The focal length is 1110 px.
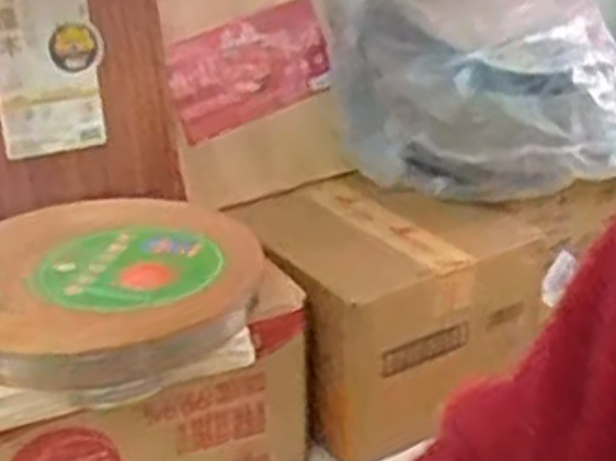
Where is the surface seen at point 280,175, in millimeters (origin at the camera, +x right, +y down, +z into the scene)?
(-38, -75, 1510)

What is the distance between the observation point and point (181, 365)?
1111 mm

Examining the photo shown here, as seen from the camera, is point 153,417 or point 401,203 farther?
point 401,203

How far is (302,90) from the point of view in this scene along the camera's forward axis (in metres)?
1.581

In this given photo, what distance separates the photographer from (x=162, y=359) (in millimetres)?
1087

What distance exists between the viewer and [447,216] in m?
1.479

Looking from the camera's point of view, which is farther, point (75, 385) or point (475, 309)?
point (475, 309)

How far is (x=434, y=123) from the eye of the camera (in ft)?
4.627

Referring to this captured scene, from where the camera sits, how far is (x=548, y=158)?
55.40 inches

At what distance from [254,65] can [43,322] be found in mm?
610

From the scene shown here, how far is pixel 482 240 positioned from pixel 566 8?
1.430ft

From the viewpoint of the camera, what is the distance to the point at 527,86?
142.2 centimetres

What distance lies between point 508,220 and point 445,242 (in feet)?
0.387

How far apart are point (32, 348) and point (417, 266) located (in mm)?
492

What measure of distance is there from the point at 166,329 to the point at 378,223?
464 millimetres

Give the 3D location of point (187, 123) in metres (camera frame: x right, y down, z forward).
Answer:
(-0.158, -0.140, 1.450)

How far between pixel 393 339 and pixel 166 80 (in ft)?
1.499

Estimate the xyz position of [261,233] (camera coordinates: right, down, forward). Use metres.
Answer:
(-0.059, 0.003, 1.408)

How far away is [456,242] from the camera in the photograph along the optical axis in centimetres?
139.2

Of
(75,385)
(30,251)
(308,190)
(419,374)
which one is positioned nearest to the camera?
(75,385)

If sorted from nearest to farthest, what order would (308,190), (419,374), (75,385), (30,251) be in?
(75,385), (30,251), (419,374), (308,190)

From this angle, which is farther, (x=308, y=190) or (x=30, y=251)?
(x=308, y=190)

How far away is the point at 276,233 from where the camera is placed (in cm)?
140.7
